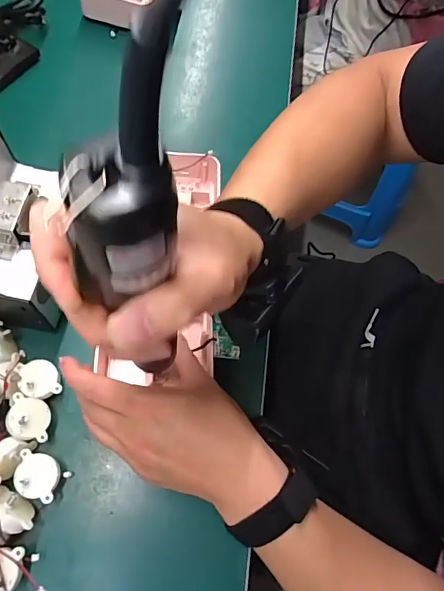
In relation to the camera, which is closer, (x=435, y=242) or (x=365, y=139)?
(x=365, y=139)

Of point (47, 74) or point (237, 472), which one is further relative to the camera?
point (47, 74)

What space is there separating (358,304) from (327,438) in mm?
170

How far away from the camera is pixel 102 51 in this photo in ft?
1.820

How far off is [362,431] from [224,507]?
0.703 ft

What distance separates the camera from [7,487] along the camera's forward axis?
34.9 cm

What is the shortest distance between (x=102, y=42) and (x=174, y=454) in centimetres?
52.0

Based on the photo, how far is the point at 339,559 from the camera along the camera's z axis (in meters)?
0.295

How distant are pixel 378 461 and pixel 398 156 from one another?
0.293 metres

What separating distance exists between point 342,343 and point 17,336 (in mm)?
359

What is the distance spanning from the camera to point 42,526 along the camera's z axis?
0.348 m

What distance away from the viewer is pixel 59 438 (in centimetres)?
37.5

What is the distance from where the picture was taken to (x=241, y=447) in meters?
0.298

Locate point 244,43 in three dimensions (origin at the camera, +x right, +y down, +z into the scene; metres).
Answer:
(0.036, -0.399, 0.681)

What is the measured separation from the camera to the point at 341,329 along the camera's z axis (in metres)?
0.528

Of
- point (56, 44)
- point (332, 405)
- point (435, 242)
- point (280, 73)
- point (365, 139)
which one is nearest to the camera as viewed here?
point (365, 139)

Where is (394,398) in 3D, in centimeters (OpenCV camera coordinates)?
(18.2, 10.9, 46.4)

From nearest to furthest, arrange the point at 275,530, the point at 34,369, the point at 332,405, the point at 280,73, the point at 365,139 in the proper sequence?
the point at 275,530
the point at 365,139
the point at 34,369
the point at 332,405
the point at 280,73

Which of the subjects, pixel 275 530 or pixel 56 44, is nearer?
pixel 275 530

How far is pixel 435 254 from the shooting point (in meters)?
1.129

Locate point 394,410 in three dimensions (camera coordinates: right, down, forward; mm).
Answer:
(181, 121, 461)

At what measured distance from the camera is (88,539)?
13.85 inches

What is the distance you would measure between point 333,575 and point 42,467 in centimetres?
22.7
